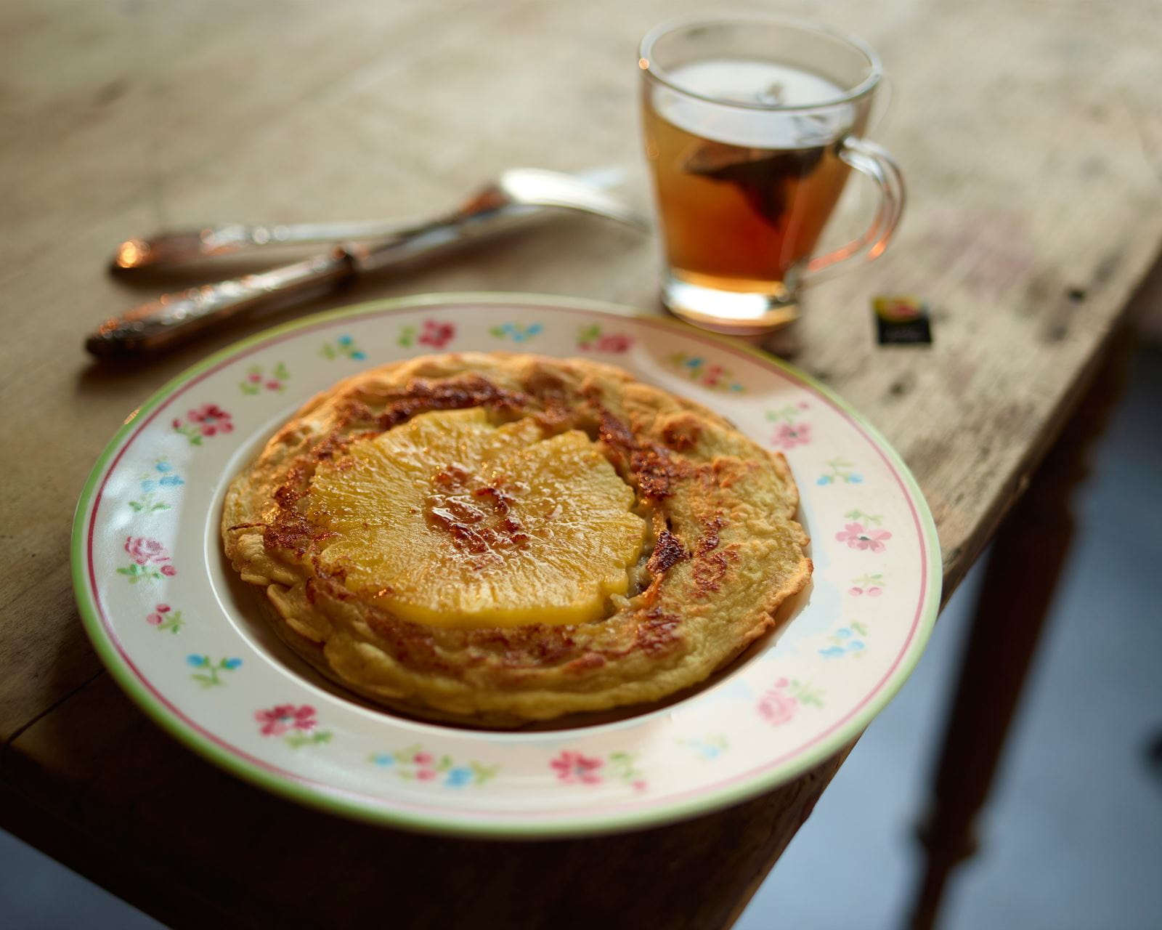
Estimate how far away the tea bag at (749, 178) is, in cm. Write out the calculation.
Edges: (686, 164), (820, 163)
Real size: about 5.4 cm
Apparent size = sqrt((820 - 686)^2 + (164 - 163)^2) = 134 px
Focal length: about 1760 px
Distance = focal length * real size / apparent size = 1760 * 5.4 / 134 = 70.9 cm
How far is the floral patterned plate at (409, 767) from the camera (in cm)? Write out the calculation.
Edges: (70, 561), (943, 561)
Real size: about 28.1 cm
Apparent size = 943 - 70 = 873 px
Distance = focal length * real size / apparent size = 1760 * 28.1 / 873 = 56.7 cm
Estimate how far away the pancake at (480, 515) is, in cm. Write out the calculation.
Edges: (221, 537), (810, 541)
Real size: about 20.0 cm
Apparent size = sqrt((810 - 221)^2 + (541 - 537)^2) = 589 px
Distance = focal length * real size / apparent size = 1760 * 20.0 / 589 = 59.8 cm
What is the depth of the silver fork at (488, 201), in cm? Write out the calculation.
Edges: (121, 245), (644, 201)
Real size: about 23.5 cm
Apparent size = sqrt((644 - 121)^2 + (245 - 201)^2) = 525 px
Distance = focal length * real size / apparent size = 1760 * 23.5 / 525 = 78.8 cm
